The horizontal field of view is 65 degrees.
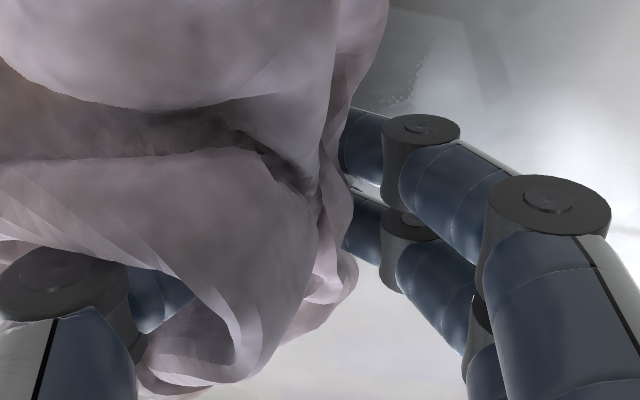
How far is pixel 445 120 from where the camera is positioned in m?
0.106

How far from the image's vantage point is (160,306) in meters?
0.090

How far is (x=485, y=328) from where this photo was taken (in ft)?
0.279

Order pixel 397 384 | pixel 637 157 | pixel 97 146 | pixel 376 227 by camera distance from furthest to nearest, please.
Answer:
1. pixel 397 384
2. pixel 637 157
3. pixel 376 227
4. pixel 97 146

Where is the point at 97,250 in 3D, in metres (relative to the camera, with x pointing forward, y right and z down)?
(0.077, -0.035, 0.008)

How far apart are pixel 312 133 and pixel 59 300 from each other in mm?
50

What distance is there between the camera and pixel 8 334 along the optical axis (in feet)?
0.232

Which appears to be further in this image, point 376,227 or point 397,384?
point 397,384

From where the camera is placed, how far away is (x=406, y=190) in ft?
0.318

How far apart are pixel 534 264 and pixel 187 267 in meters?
0.050

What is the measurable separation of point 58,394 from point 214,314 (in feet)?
0.181

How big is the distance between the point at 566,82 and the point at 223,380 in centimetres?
10.3

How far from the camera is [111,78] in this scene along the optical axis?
74mm

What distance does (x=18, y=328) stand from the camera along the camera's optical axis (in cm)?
7.2

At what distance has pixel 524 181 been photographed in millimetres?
81

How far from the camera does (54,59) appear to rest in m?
0.071

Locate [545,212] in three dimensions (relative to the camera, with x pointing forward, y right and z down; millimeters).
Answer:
(73, 33, 2)

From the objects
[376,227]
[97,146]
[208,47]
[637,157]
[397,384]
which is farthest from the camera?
[397,384]

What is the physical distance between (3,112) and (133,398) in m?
0.058

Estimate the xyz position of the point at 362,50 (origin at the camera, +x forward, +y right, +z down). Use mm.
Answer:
(101, 9, -30)

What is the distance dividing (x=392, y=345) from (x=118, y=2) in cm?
22.8

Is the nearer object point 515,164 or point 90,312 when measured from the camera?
point 90,312

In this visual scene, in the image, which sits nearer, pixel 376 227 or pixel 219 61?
pixel 219 61
